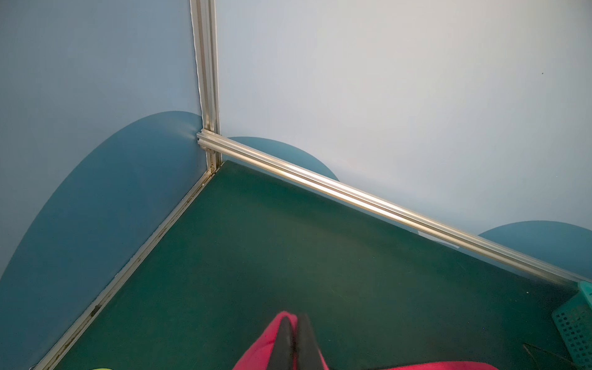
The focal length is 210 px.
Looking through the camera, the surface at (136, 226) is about 42 centimetres away.
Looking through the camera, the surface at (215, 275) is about 40 centimetres away.
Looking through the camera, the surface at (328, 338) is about 38 centimetres away.
